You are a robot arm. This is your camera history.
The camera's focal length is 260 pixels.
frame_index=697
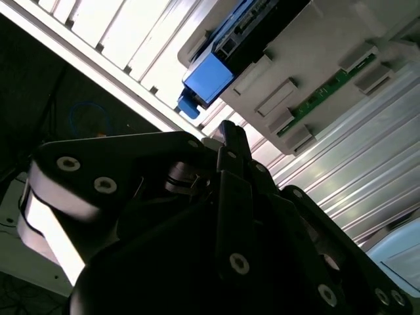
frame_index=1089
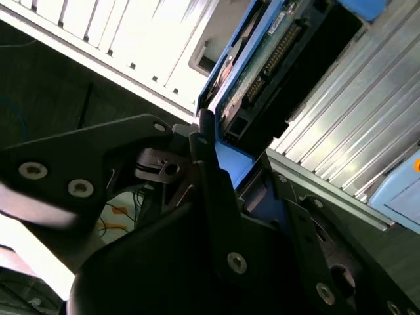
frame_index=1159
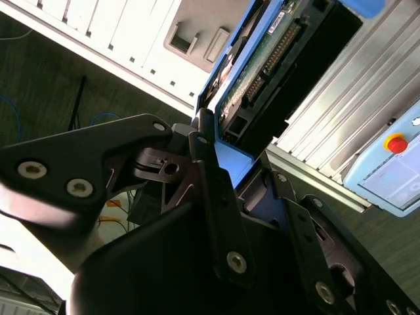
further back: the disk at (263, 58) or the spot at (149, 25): the spot at (149, 25)
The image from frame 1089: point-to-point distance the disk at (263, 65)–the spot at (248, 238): 3.1 inches
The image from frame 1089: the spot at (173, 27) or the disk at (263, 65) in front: the disk at (263, 65)
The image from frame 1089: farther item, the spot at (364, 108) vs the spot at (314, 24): the spot at (364, 108)
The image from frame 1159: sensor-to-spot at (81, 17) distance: 16.4 inches
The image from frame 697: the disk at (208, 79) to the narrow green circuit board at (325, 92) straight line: 7.6 inches
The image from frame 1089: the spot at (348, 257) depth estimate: 3.9 inches
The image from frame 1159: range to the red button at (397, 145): 18.1 inches
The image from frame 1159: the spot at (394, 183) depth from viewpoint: 21.2 inches
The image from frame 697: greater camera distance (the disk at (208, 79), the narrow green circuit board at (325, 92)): the narrow green circuit board
